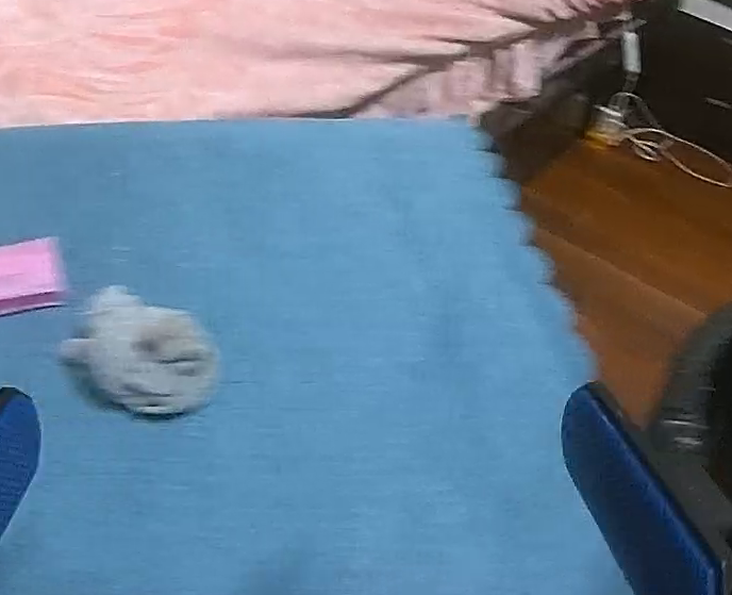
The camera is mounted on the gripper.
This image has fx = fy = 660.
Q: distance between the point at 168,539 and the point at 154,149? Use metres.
0.294 metres
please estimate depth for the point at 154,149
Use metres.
0.434 metres
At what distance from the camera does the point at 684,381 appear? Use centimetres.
29.2 centimetres
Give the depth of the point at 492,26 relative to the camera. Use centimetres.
97.9 centimetres
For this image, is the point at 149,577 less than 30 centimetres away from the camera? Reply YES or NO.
YES
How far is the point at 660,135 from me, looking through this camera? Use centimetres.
174.0 centimetres
